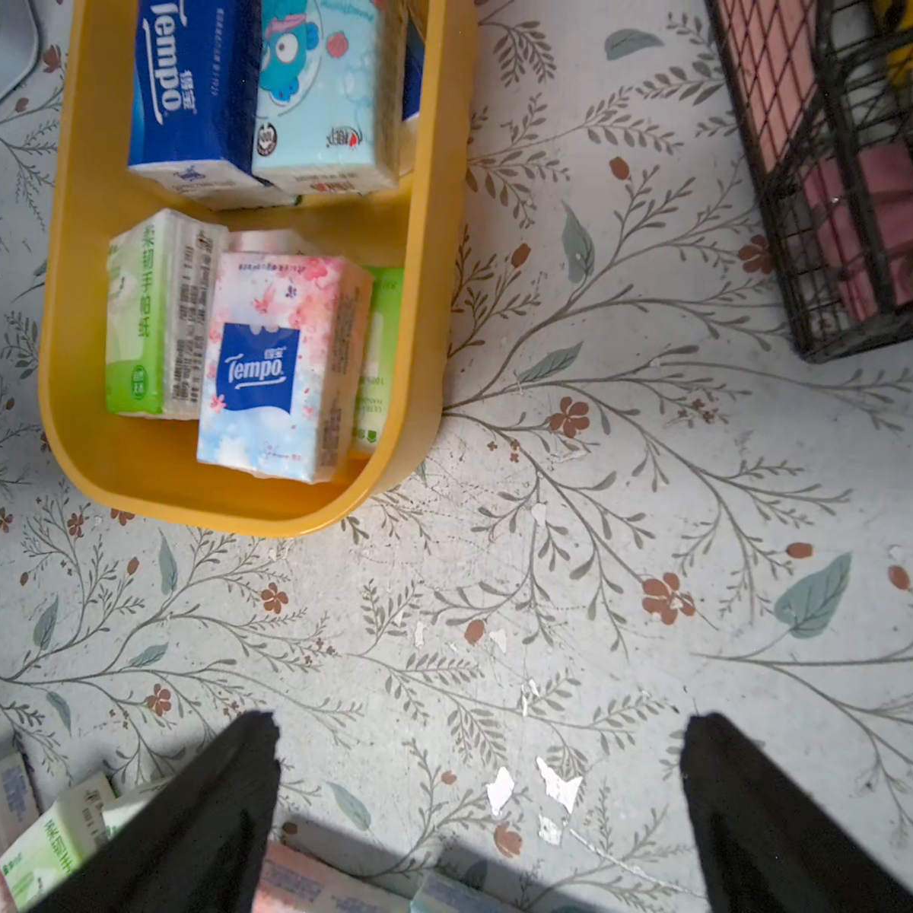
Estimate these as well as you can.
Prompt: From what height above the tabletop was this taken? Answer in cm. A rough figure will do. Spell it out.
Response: Twenty-two centimetres.

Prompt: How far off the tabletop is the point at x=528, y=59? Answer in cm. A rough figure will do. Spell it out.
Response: Zero centimetres.

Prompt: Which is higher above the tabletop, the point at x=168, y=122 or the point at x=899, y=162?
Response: The point at x=168, y=122.

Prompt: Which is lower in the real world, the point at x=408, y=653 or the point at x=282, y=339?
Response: The point at x=408, y=653.

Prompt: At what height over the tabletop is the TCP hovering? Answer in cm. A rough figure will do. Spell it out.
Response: Twelve centimetres.

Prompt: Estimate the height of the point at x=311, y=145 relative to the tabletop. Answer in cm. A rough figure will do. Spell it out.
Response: Six centimetres.

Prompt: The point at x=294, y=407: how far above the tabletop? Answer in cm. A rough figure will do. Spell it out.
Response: Six centimetres.

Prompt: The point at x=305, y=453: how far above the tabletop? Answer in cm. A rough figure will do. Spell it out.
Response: Six centimetres.

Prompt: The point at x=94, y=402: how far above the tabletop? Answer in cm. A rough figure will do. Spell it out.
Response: Five centimetres.

